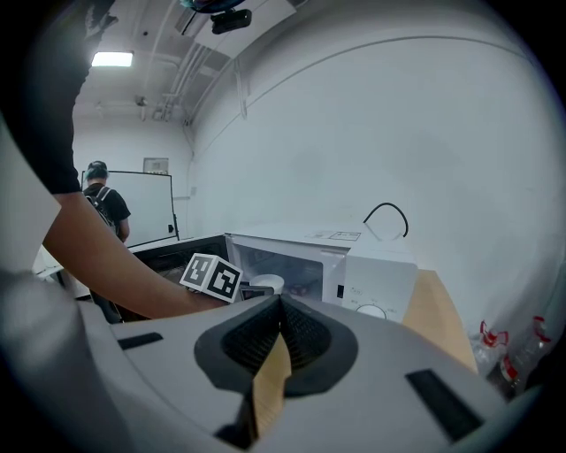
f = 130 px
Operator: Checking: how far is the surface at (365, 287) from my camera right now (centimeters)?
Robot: 12.9 centimeters
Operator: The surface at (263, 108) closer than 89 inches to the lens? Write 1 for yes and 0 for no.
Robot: 1
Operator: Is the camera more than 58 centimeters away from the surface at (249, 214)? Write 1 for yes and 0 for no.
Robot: 1
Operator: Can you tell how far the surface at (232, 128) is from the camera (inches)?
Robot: 46.7 inches
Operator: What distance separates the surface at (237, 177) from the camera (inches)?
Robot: 47.9 inches
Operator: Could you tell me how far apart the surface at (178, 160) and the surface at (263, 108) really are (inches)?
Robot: 77.3 inches
